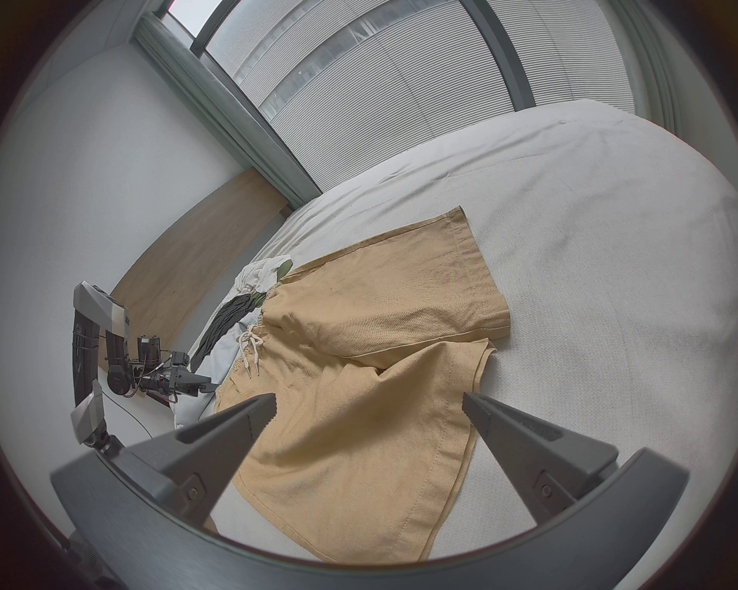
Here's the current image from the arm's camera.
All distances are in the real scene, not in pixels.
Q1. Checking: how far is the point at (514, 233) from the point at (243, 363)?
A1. Looks like 50.2 cm.

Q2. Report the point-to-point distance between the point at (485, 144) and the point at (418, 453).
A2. Estimated: 69.5 cm.

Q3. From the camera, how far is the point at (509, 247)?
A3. Depth: 19.9 cm.

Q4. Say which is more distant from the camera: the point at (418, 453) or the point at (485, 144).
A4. I think the point at (485, 144).

